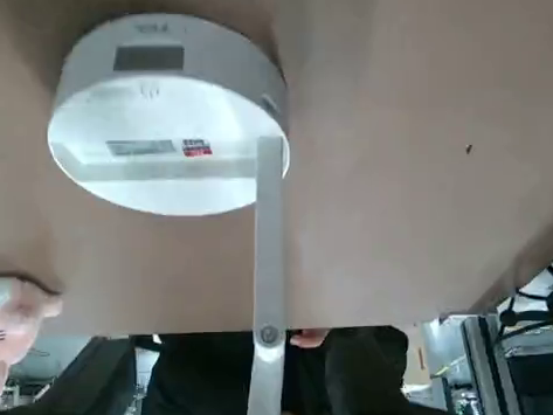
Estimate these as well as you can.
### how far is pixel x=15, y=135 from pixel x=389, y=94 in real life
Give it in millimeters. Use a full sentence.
Going straight from pixel x=389, y=94 to pixel x=15, y=135 covers 214 mm.

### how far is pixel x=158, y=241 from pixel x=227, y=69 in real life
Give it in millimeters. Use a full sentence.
Going straight from pixel x=227, y=69 to pixel x=158, y=241 covers 240 mm.

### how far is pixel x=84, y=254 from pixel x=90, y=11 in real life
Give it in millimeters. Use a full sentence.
Going straight from pixel x=90, y=11 to pixel x=84, y=254 covers 275 mm.

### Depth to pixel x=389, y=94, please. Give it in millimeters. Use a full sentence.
The range from the camera to pixel x=389, y=94 is 241 mm.

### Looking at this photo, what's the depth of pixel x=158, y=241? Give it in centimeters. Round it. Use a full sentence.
The camera sees pixel x=158, y=241 at a depth of 39 cm.

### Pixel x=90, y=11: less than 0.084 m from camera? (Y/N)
N

